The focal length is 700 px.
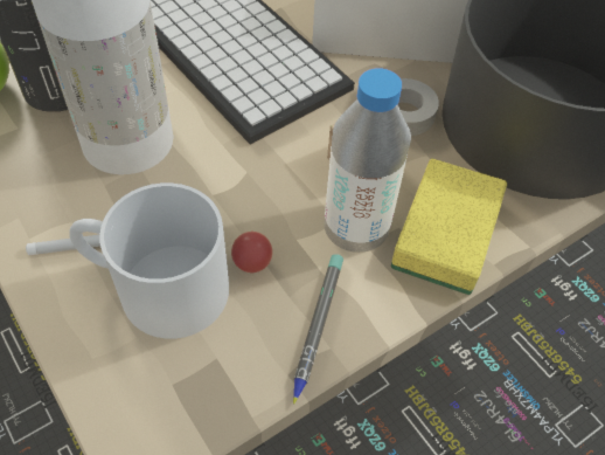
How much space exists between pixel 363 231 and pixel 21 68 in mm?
351

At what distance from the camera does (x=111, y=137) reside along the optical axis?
60.6 cm

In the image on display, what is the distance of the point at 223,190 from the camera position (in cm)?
64.1

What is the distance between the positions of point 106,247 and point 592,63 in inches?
20.89

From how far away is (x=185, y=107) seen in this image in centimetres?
70.1

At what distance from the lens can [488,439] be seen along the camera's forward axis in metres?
1.141

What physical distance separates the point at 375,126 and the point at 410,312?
0.164 m

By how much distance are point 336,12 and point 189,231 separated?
289 millimetres

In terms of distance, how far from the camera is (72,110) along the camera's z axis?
1.958 feet

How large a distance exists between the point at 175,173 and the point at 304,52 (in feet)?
0.641

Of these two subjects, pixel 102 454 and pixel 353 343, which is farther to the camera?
pixel 353 343

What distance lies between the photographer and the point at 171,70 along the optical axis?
731 millimetres

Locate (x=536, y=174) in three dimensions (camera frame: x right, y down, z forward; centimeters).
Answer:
(20.8, -4.7, 62.5)

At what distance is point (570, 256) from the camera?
1359mm

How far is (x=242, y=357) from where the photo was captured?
0.544 m

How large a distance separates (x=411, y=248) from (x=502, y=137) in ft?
0.440

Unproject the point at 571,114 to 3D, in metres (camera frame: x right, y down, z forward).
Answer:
(0.213, -0.090, 0.559)

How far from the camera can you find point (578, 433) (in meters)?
1.153

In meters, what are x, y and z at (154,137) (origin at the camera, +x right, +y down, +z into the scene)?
(-0.134, -0.082, 0.631)
